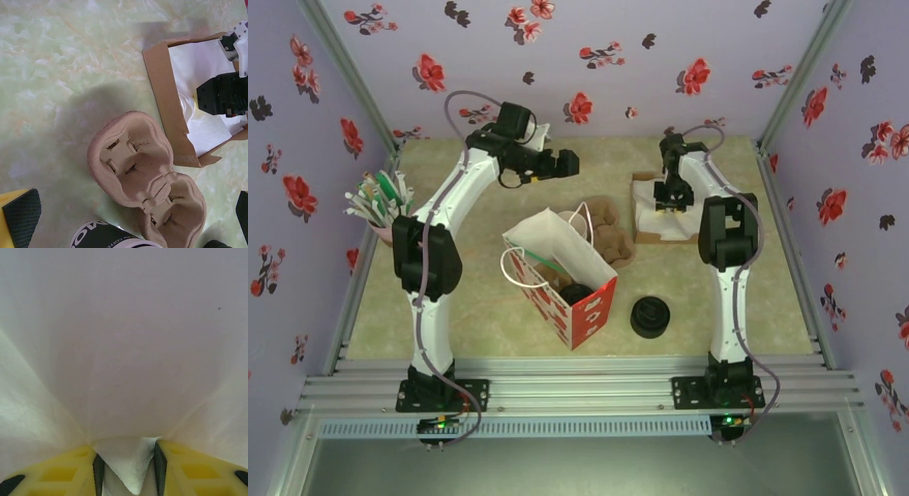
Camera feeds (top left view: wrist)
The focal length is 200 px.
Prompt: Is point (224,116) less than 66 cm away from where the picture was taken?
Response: Yes.

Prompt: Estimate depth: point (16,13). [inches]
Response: Roughly 9.8 in.

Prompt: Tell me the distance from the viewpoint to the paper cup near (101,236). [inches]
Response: Roughly 8.6 in.

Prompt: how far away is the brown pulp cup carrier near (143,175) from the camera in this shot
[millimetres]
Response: Roughly 275 mm.

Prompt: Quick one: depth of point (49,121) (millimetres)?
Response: Roughly 259 mm.

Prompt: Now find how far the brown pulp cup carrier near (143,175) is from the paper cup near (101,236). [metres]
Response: Roughly 0.091 m.

